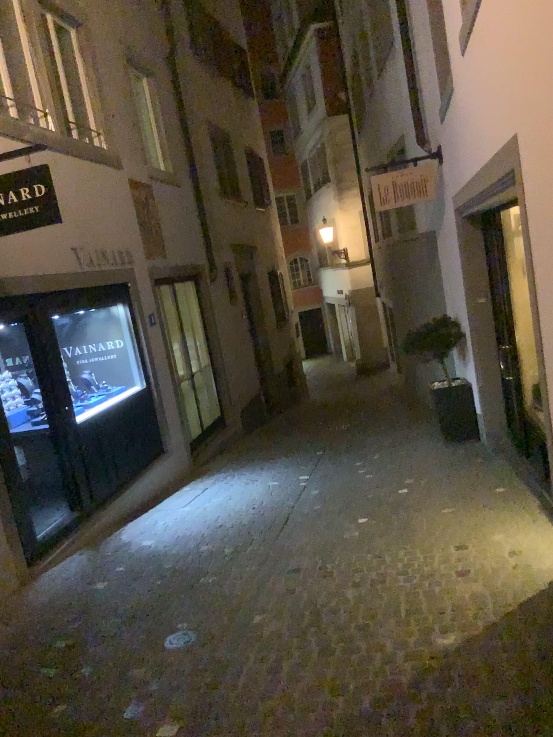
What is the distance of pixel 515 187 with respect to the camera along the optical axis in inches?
118

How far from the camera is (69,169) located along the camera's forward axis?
4367mm

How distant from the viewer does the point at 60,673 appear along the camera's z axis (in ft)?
10.1

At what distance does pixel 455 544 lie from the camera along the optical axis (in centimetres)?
396

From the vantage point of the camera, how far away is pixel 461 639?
9.24 feet

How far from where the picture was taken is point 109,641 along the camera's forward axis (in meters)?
3.38

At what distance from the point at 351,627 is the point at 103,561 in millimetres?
2310

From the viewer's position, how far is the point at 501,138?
288 centimetres

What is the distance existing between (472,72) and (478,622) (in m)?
2.97

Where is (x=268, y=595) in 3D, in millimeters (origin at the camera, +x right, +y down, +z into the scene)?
(-44, 1431, 3725)

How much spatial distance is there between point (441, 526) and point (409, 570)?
0.69 m

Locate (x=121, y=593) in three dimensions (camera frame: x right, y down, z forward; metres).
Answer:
(-1.01, 1.53, 4.03)

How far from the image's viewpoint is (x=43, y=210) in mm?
4117

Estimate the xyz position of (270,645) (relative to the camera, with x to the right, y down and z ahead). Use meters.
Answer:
(-0.02, 1.44, 3.11)

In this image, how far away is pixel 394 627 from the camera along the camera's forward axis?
3.04 m
